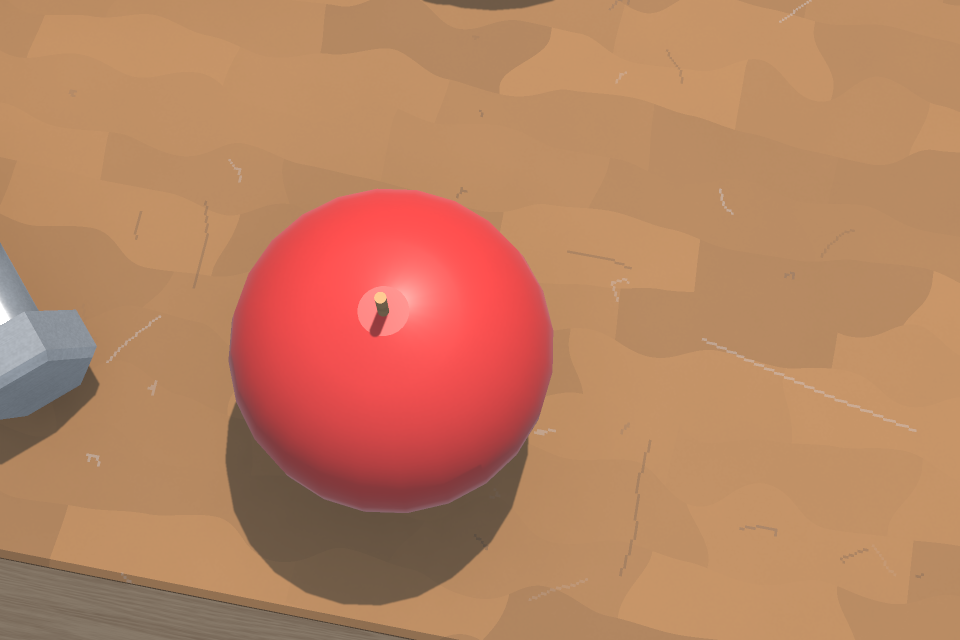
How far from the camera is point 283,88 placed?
0.363m

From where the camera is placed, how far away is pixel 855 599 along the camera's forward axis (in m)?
0.328

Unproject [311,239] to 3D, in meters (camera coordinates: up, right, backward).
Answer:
(0.018, -0.037, -0.284)

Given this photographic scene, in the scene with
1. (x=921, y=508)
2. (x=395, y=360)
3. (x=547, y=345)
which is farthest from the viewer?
(x=921, y=508)

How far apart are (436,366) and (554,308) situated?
0.267 ft

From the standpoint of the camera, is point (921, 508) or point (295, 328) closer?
point (295, 328)

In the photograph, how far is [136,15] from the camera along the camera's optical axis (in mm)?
368

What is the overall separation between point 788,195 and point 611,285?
5.6 cm

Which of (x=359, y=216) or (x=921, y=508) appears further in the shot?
(x=921, y=508)

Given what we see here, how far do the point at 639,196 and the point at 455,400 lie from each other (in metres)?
0.108

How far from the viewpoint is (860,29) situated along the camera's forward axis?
1.212ft

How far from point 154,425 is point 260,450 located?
0.029m

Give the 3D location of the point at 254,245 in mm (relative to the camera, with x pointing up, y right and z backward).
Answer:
(20, -62, -351)

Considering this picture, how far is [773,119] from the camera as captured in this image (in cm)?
36.2

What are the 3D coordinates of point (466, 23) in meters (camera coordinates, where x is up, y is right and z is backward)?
(0.085, -0.004, -0.369)

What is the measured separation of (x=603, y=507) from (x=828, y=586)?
6.1 cm

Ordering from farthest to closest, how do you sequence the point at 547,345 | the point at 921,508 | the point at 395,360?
the point at 921,508 > the point at 547,345 > the point at 395,360

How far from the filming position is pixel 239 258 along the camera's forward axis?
1.147 feet

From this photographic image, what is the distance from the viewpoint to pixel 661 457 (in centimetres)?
33.7

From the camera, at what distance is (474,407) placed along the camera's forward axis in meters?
0.277

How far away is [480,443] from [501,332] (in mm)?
25

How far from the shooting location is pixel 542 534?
1.086 ft

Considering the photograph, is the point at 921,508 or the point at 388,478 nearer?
the point at 388,478
